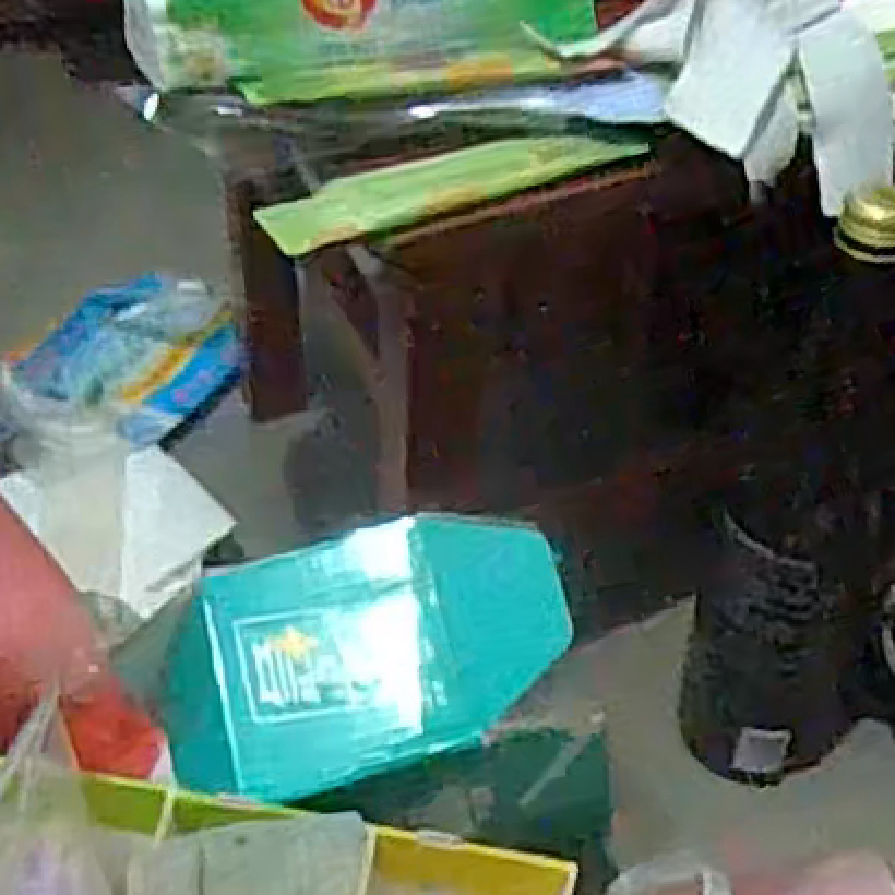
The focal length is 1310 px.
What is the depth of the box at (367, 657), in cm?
49.3
